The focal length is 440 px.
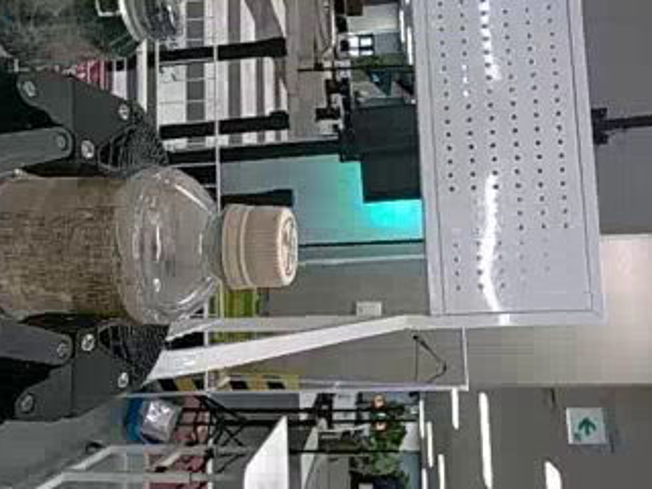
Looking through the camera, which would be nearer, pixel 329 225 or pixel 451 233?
pixel 451 233

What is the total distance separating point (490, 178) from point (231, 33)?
12.816ft

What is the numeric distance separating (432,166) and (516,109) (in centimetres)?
11.4

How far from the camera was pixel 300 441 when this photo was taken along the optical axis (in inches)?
154.14

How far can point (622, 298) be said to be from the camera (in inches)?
77.29

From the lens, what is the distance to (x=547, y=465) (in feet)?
9.617

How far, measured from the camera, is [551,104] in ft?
1.639

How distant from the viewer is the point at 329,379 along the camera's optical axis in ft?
6.733

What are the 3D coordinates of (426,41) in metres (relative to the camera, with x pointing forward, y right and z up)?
(0.519, 0.118, 0.239)

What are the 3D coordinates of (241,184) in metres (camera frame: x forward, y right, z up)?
(2.291, -0.440, 0.312)

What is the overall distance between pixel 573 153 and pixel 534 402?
3.064 metres

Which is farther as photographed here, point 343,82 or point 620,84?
point 343,82

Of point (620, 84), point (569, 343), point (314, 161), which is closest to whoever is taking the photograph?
point (569, 343)

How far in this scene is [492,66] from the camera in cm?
50.9

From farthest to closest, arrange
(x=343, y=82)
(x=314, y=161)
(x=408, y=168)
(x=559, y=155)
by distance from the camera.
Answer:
(x=343, y=82) > (x=314, y=161) > (x=408, y=168) > (x=559, y=155)

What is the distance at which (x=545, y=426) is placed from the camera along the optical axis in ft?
9.720

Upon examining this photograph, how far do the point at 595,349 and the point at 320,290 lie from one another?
4.105ft

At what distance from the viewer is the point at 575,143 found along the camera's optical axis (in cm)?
49.4

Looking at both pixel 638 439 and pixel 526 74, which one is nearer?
pixel 526 74

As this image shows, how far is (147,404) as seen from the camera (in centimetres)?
194.7

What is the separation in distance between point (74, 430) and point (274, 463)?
2.628 feet

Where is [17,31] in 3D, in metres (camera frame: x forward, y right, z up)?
(0.320, -0.228, 0.157)

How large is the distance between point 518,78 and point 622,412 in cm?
274.3
